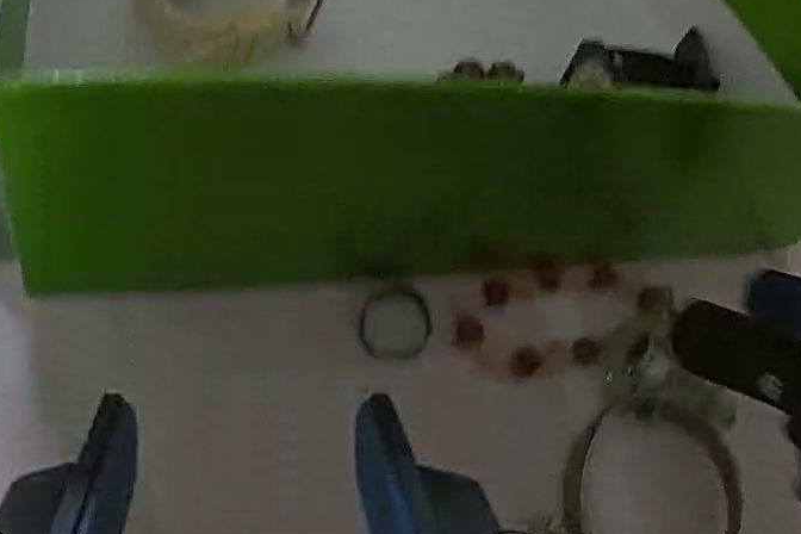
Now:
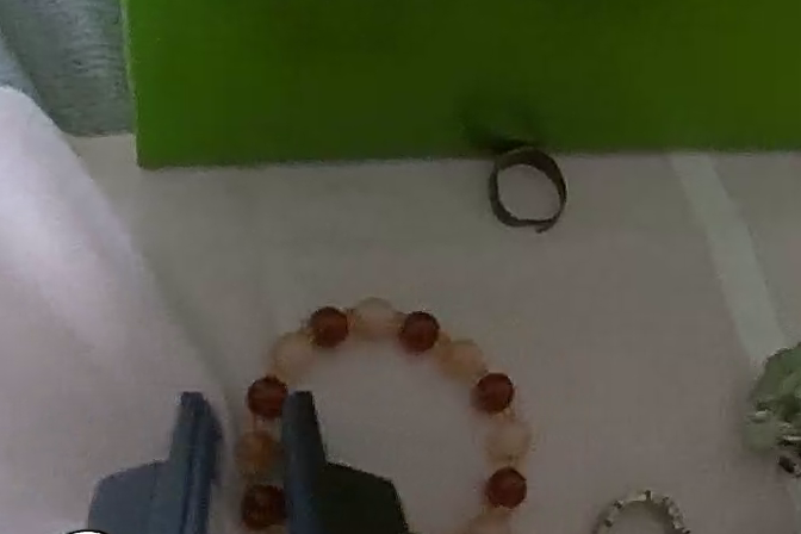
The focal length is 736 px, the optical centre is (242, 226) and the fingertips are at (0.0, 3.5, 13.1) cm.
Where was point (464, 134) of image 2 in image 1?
[341, 258]
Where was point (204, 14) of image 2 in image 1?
[71, 185]
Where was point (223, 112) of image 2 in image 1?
[102, 251]
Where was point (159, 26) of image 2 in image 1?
[33, 191]
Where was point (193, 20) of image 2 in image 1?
[62, 189]
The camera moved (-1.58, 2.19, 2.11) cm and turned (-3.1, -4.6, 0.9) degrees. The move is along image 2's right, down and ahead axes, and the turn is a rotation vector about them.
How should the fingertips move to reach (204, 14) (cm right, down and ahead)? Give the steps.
Match in image 1: (71, 185)
Lens distortion: small
Corrected for the turn = (71, 185) rotated by (3.1, 4.6, -0.9) degrees = (131, 148)
Shift in y = 148 - 14 = 134 px
Pixels from centre = 148 - 226 = -78 px
Depth = (focal length × move down - pixels from centre × move ahead) / shift = (736 × 2.19 - (-78) × 2.11) / 134 = (1611.84 - (-164.58)) / 134 = 1776.42 / 134 = 13.3 cm
Right of the camera = (x - centre x) × depth / focal length = (204 - 242) × 13.3 / 736 = -0.7 cm
Down from the camera = (y - centre y) × depth / focal length = (14 - 226) × 13.3 / 736 = -3.8 cm
Offset = (right, down, depth) - fingertips = (-0.7, -3.8, 13.3) - (0.0, 3.5, 13.1) = (-0.7, -7.3, 0.2) cm
Is that point where the fingertips would close? no
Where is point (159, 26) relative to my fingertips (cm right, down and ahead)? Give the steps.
Match in image 1: (33, 191)
Lens distortion: small
Corrected for the turn = (33, 191) rotated by (3.1, 4.6, -0.9) degrees = (94, 155)
Shift in y = 155 - 26 = 129 px
Pixels from centre = 155 - 226 = -71 px
Depth = (focal length × move down - pixels from centre × move ahead) / shift = (736 × 2.19 - (-71) × 2.11) / 129 = (1611.84 - (-149.81)) / 129 = 1761.65 / 129 = 13.7 cm
Right of the camera = (x - centre x) × depth / focal length = (159 - 242) × 13.7 / 736 = -1.5 cm
Down from the camera = (y - centre y) × depth / focal length = (26 - 226) × 13.7 / 736 = -3.7 cm
Offset = (right, down, depth) - fingertips = (-1.5, -3.7, 13.7) - (0.0, 3.5, 13.1) = (-1.5, -7.2, 0.6) cm
Is that point where the fingertips would close? no
